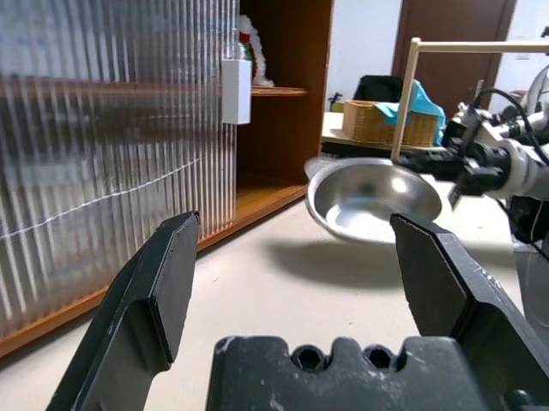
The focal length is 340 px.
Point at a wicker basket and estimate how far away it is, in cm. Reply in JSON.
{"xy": [364, 126], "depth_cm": 118.0}
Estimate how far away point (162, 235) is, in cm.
8.5
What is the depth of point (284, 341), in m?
0.062
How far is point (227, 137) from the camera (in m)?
0.351
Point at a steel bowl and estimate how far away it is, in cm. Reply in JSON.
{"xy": [353, 193], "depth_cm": 38.4}
